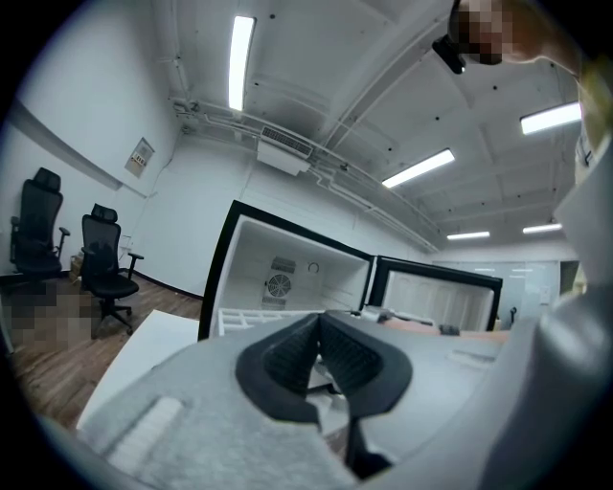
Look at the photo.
Query: Tell me the distance from the camera to point (389, 272). Answer in metres.
Result: It's 0.37m away.
Query: From where this photo was taken, how far away is point (297, 144), in metres?
Result: Approximately 2.09m.
Query: What distance separates point (279, 112) from the camera, in metres?
Result: That's 1.95m.
Query: Compare the depth of point (340, 213) and point (320, 316). Which is farther?
Result: That would be point (340, 213).
Query: Depth of point (390, 213) from the viewer, in metres?
Result: Point (390, 213) sits about 3.45m away.
Query: Is point (229, 190) at less than 6m from the camera? Answer yes or no.
Result: yes
Query: how far away is point (340, 213) from point (390, 213)
Answer in metres.
Result: 1.39m or so.
